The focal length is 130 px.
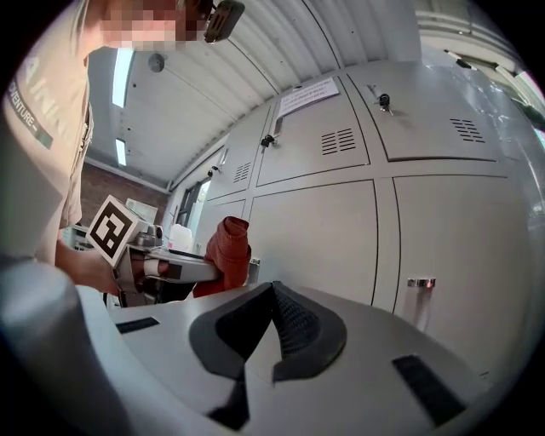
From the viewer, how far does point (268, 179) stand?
1.017 feet

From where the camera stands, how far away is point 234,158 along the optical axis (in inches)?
18.12

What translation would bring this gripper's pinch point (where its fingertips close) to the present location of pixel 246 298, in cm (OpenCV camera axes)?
(-1.1, 0.1, -2.8)

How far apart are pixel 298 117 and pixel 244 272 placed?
41.4 cm

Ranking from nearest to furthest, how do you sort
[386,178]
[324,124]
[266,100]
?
1. [386,178]
2. [324,124]
3. [266,100]

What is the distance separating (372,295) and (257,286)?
155mm

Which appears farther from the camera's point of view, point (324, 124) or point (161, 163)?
point (161, 163)

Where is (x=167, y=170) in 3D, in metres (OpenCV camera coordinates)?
(-2.837, -1.278, 2.772)

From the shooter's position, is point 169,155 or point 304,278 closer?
point 304,278

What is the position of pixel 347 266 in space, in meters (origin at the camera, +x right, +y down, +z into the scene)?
(0.106, 0.069, 0.162)

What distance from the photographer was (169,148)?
2032 millimetres

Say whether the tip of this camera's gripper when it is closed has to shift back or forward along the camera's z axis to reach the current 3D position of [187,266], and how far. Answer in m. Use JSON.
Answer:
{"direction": "forward", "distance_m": 0.036}

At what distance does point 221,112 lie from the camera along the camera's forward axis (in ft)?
4.692

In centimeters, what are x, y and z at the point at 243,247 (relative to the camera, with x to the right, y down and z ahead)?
(-3.2, 3.2, 13.7)

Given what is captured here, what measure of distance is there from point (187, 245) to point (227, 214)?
134.1 cm

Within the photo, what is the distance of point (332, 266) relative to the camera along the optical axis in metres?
0.175

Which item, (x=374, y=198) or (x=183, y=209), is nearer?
(x=374, y=198)

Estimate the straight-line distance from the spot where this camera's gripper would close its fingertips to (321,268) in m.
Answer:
0.114

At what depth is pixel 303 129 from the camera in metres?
0.290

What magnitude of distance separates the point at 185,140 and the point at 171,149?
52.4 cm

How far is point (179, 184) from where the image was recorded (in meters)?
3.078

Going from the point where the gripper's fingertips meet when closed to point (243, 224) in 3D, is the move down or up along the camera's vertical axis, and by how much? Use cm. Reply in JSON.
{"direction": "up", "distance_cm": 4.4}

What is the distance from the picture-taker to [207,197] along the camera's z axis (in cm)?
50.4

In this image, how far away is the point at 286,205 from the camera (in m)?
0.255

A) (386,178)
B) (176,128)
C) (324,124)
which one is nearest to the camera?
(386,178)

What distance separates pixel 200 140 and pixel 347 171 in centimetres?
257.5

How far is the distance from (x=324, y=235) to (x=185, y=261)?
20.4 centimetres
